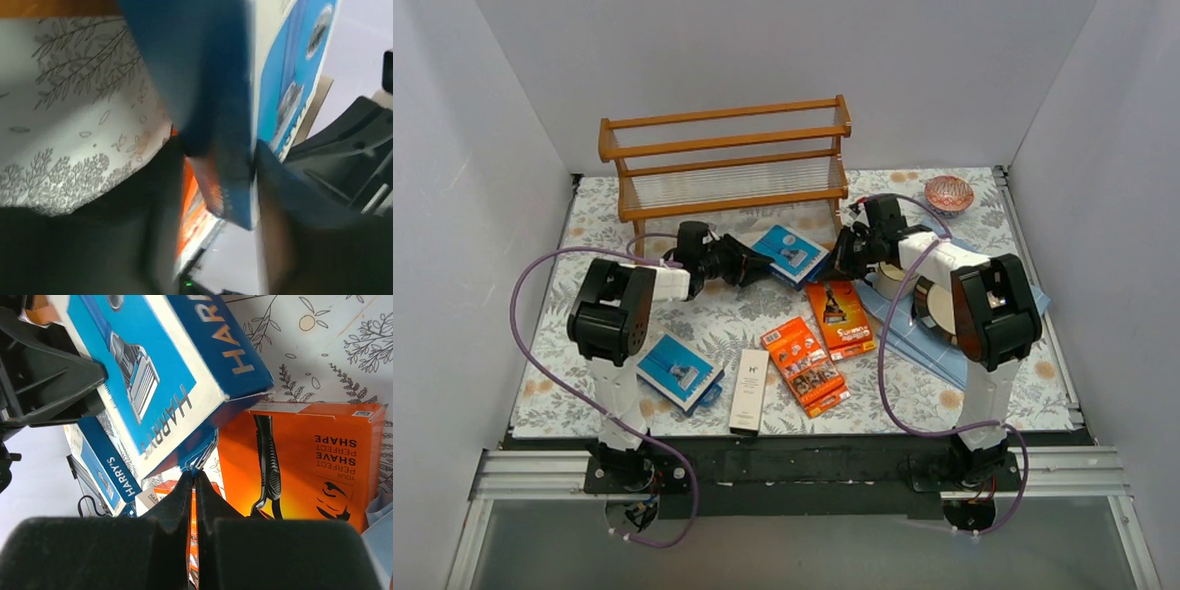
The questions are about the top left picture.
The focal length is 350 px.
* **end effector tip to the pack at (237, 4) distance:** 0.092 m
